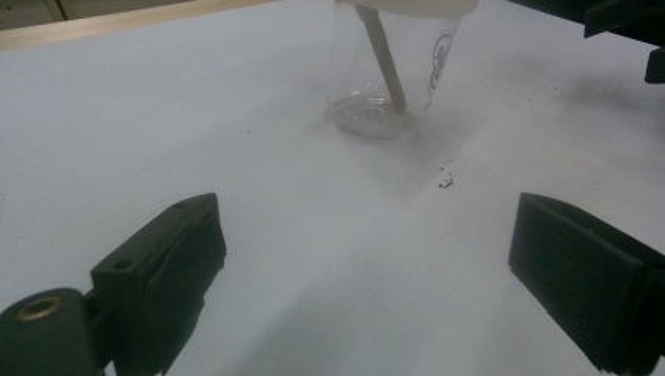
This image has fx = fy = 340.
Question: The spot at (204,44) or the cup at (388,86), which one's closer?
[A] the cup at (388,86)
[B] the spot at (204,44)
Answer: A

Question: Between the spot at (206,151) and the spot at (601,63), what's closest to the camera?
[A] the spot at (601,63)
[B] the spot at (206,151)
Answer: B

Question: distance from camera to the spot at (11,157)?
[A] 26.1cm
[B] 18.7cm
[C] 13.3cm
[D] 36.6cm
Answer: B

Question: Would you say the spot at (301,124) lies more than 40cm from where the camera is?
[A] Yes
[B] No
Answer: B

